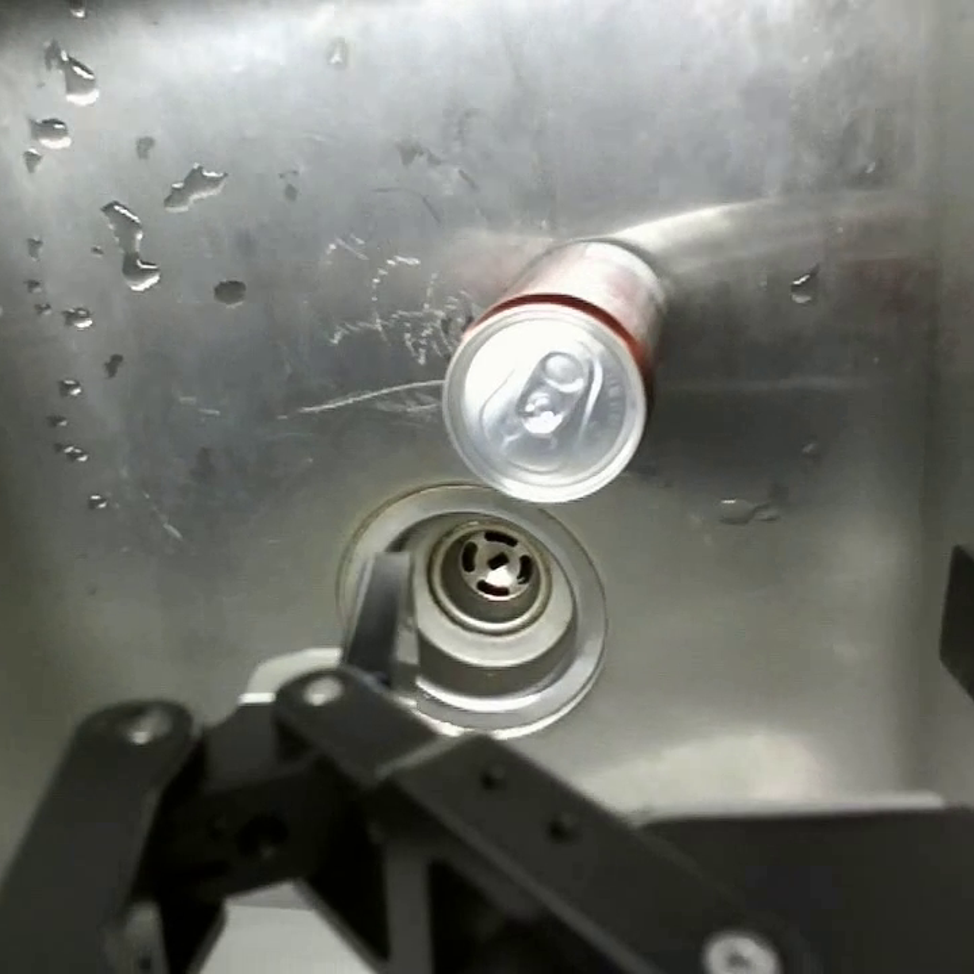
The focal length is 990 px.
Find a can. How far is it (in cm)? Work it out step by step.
Pixel: (548, 376)
Endpoints: (456, 352), (648, 384)
Apparent size = sqrt((648 - 456)^2 + (384 - 352)^2) = 195 px
True size ≈ 5.0 cm
Depth = focal length * true size / apparent size = 990 * 5.0 / 195 = 25.4 cm
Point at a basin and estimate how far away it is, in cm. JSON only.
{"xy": [68, 254], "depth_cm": 36.0}
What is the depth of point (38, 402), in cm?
36.9
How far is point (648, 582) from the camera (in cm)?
38.3
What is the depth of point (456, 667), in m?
0.424
